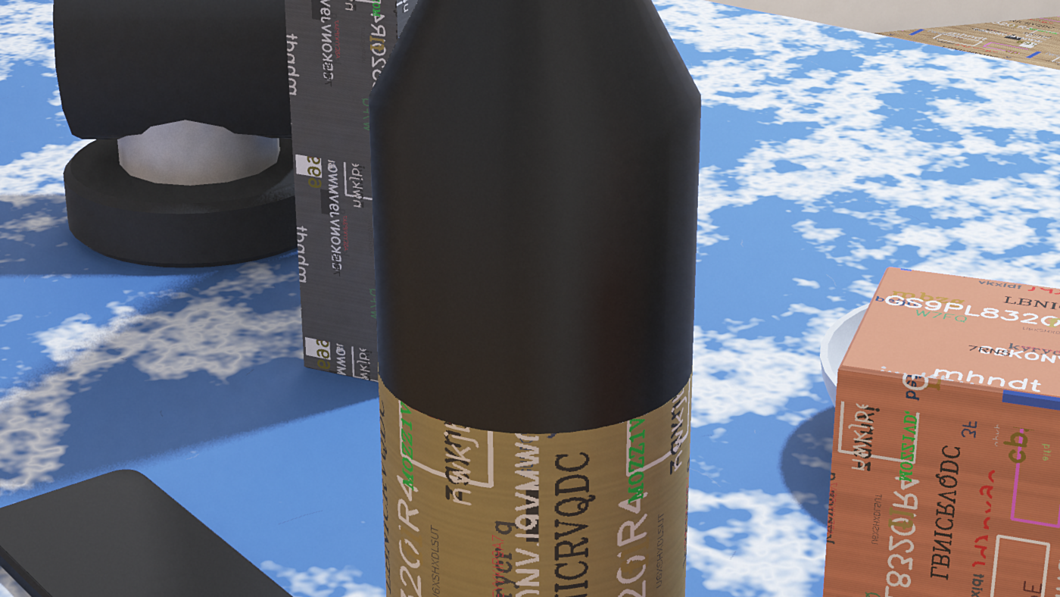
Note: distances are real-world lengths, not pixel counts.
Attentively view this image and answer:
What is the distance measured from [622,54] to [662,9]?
3.187 ft

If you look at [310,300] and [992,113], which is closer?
[310,300]

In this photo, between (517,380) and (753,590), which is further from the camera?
(753,590)

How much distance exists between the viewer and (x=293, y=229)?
1034 mm

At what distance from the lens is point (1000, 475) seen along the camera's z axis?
0.427 meters

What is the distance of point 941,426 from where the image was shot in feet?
1.403

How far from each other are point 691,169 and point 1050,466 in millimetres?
138

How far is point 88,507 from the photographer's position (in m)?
0.781

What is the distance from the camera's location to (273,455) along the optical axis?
0.837 m

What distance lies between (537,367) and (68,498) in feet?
1.099

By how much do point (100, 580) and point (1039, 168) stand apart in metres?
0.638

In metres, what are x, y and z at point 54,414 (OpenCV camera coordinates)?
(-0.207, 0.050, 0.872)

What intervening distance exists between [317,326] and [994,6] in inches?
124.92

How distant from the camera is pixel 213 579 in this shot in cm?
73.3

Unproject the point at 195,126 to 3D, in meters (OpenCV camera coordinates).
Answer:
(-0.169, -0.087, 1.018)

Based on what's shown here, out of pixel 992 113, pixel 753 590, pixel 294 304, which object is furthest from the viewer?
pixel 992 113

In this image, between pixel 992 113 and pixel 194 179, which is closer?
pixel 194 179

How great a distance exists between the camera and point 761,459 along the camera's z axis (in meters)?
0.833

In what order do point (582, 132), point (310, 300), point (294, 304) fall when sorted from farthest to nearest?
point (294, 304) > point (310, 300) > point (582, 132)

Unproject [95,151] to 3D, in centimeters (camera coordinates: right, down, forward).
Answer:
(-23.3, -7.9, 107.8)

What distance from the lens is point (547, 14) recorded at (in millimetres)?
493

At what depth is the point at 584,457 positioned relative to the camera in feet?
1.729

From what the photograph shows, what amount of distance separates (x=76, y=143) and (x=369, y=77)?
1.335 ft
